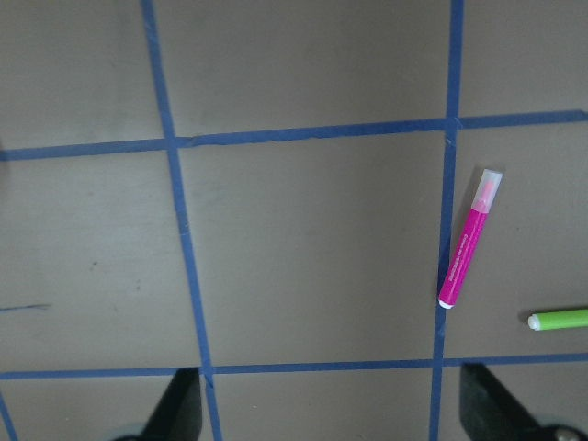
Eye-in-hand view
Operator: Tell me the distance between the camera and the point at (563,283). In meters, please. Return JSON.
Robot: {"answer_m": 0.396}
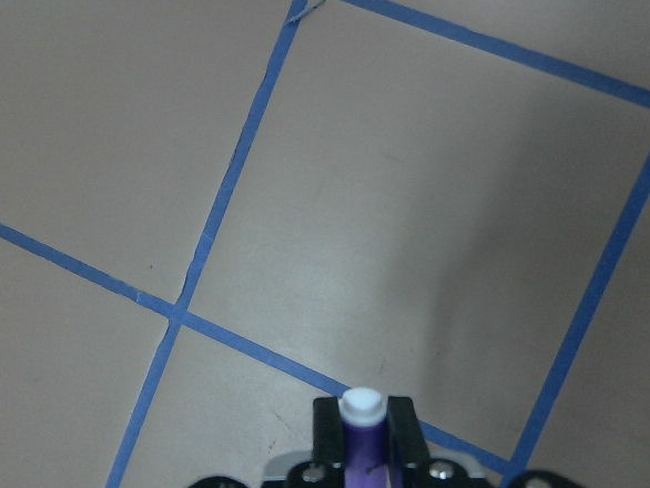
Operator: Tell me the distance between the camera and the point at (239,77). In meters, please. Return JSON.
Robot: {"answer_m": 0.344}
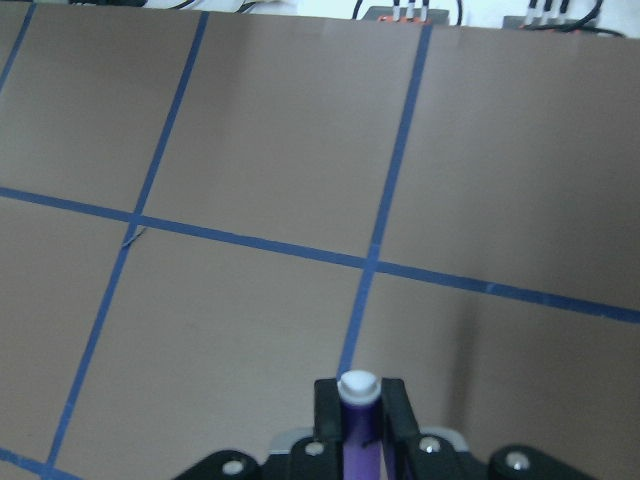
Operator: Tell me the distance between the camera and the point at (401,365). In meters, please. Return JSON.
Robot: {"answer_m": 0.375}
